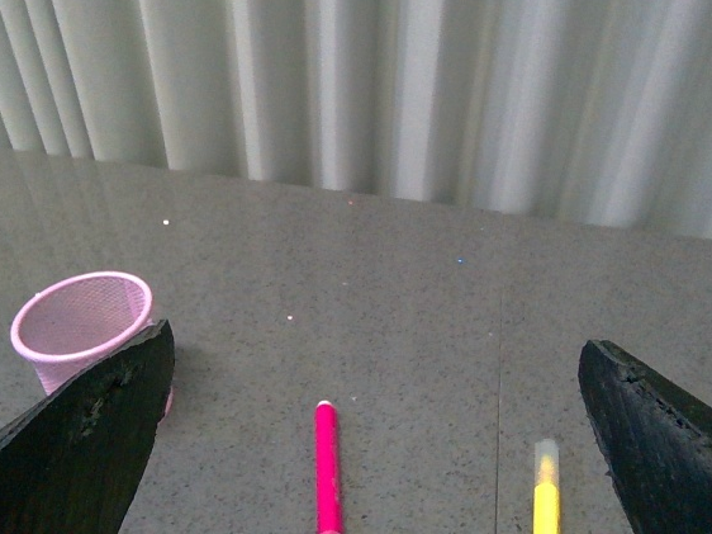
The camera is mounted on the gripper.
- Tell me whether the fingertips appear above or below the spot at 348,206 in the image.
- The fingertips appear below the spot at 348,206 in the image.
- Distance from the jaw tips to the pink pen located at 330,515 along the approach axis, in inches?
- Estimated 4.2 inches.
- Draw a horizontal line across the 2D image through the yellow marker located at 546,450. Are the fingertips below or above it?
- In the 2D image, the fingertips are above the yellow marker located at 546,450.
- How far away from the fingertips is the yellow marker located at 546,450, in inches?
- 12.4 inches.
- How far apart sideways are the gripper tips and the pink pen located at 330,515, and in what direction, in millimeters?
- 13 millimeters to the left.
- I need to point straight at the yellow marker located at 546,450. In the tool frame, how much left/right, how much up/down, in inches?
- It's 5.5 inches to the right and 9.4 inches down in the gripper's frame.
